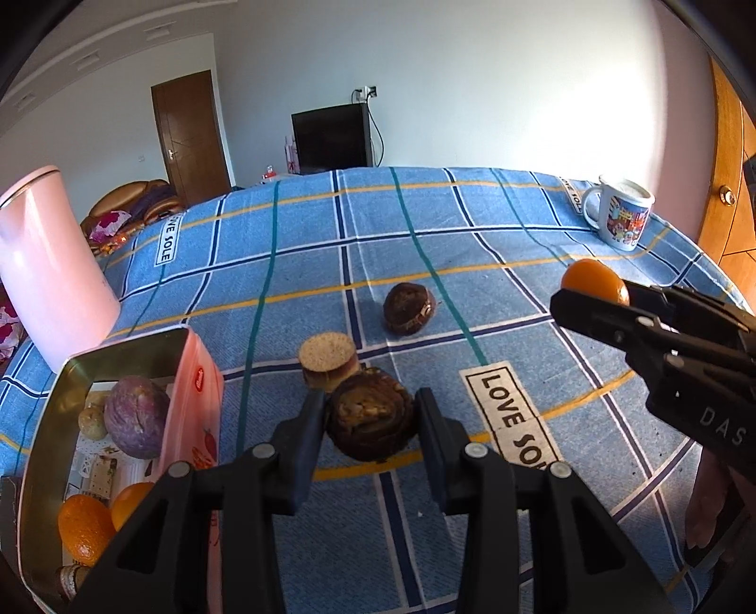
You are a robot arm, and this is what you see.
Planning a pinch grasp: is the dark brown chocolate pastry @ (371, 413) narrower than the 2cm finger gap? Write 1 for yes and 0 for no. 0
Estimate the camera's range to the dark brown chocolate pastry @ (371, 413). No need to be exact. 10cm
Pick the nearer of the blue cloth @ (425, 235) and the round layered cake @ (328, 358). The round layered cake
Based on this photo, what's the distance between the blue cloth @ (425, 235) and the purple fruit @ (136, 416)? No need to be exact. 31cm
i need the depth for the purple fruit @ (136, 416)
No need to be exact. 11cm
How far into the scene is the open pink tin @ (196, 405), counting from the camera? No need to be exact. 13cm
